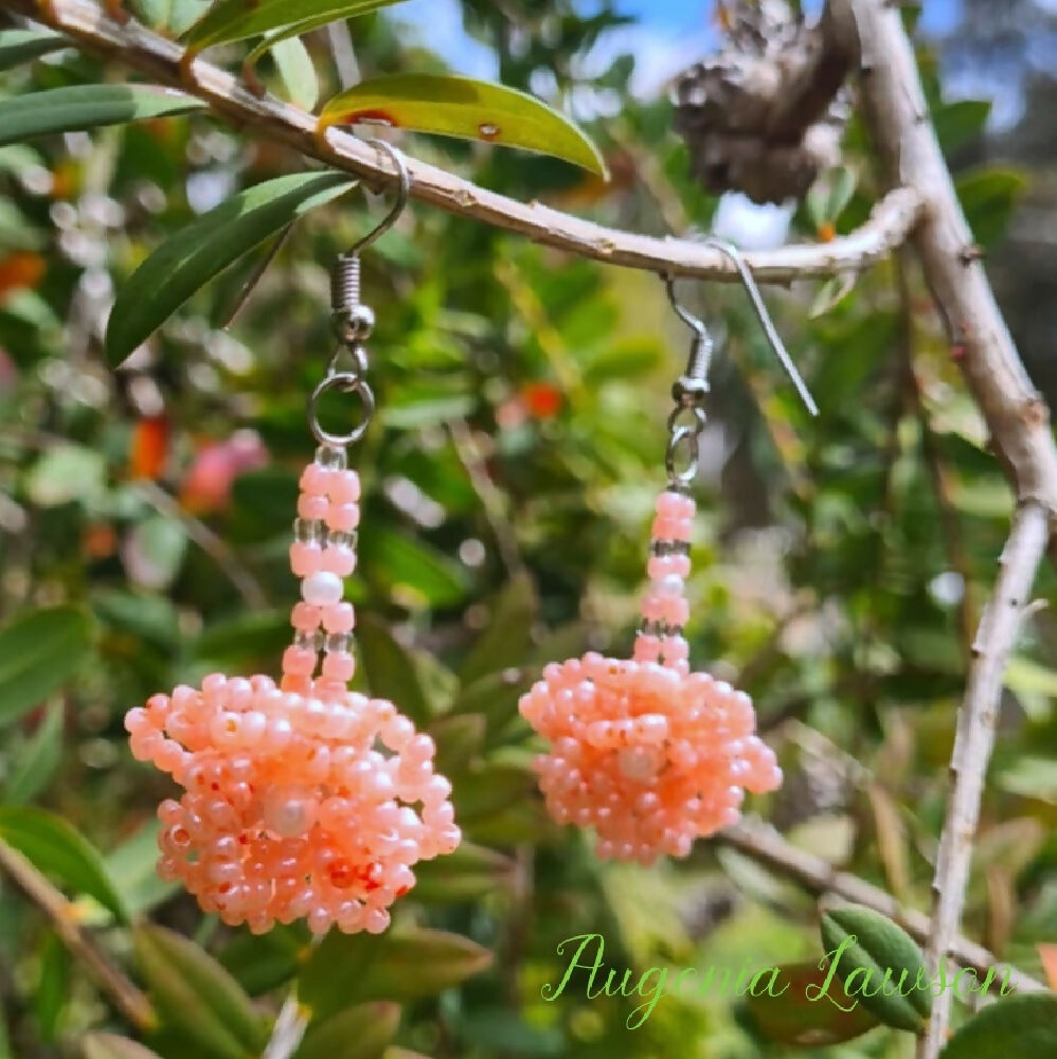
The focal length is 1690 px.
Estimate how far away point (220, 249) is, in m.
0.133
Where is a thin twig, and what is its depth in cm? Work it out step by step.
Position in the image: (977, 746)
Opposite edges: (917, 1055), (1027, 504)
Size in pixels = √((1027 - 917)² + (1055 - 504)²) = 562 px
Real size ≈ 4.5 cm
Depth = focal length × real size / size in pixels = 1690 × 4.5 / 562 = 13.5 cm
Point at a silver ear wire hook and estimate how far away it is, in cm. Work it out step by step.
Position in the image: (355, 318)
Opposite edges: (329, 445), (391, 144)
Size in pixels = √((391 - 329)² + (445 - 144)²) = 307 px
Real size ≈ 2.6 cm
Depth = focal length × real size / size in pixels = 1690 × 2.6 / 307 = 14.3 cm
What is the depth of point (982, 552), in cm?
20.6
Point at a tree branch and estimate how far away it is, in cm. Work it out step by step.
Position in the image: (856, 893)
Opposite edges: (726, 829), (1043, 991)
Size in pixels = √((1043 - 726)² + (991 - 829)²) = 356 px
Real size ≈ 3.8 cm
Depth = focal length × real size / size in pixels = 1690 × 3.8 / 356 = 18.0 cm
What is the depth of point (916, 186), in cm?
16.1
